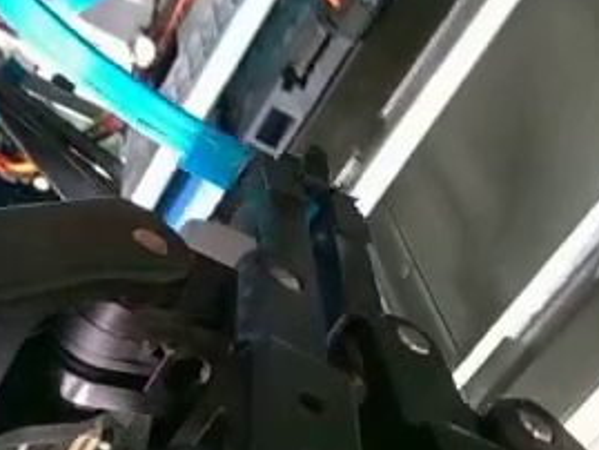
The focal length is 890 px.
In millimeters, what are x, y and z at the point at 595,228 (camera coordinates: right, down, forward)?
(59, 1, 183)

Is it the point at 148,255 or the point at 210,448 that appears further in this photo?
the point at 148,255

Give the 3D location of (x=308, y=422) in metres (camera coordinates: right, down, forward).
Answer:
(0.001, 0.020, 0.087)

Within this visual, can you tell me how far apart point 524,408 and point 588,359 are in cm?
7.5

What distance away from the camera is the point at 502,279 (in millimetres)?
240

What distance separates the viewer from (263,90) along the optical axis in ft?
0.581

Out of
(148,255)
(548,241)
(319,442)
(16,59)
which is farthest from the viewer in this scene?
(16,59)

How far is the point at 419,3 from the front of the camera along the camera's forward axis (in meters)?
0.171

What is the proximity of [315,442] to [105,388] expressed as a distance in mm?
32

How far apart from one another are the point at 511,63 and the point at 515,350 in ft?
0.395

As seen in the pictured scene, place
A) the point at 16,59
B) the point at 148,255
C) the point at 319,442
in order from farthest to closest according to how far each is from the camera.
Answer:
the point at 16,59 → the point at 148,255 → the point at 319,442

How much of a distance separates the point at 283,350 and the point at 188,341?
16 millimetres

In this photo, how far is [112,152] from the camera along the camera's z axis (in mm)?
261

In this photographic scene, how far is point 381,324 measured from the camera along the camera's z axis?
4.96 inches

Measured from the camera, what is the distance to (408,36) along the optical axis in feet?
0.570

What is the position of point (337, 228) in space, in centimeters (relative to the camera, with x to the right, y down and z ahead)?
(0.6, 0.1, 14.7)

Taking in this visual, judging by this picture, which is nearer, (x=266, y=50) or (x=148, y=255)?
(x=148, y=255)

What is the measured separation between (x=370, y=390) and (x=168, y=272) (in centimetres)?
3.2

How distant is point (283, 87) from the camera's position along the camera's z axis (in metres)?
0.175

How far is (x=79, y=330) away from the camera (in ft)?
0.338

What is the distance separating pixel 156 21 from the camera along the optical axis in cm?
24.6

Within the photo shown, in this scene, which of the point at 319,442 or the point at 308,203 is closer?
the point at 319,442

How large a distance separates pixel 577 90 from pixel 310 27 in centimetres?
9.8
